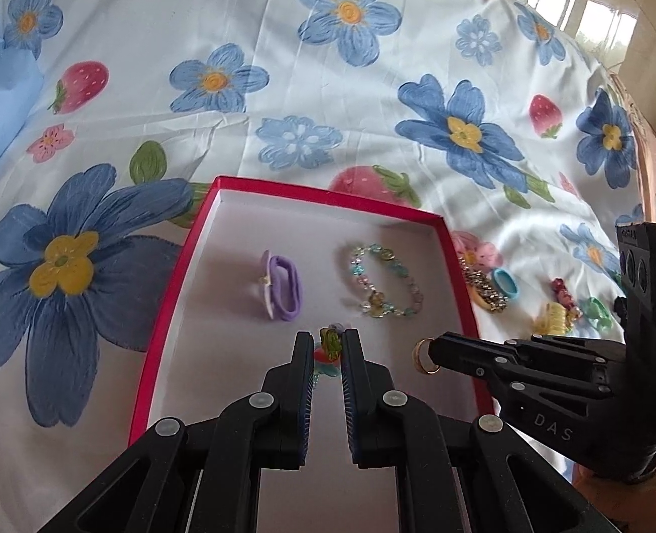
From this vantage point, how far off is the red-walled tray at x=167, y=306? Depth: 16.9 cm.
Is the bed sheet at x=272, y=94 nearer than 18 cm to the camera or not? no
Which is farther away in this picture, the point at x=549, y=415 or the point at x=154, y=183? The point at x=154, y=183 is the more distant one.
How far does the point at x=92, y=83 lie from the point of view of this shot? Depth: 31.2 cm.
What's the as-the-crow-flies distance from the red-walled tray at x=167, y=306 to the bed sheet at x=272, y=94? Close to 35.1 cm.
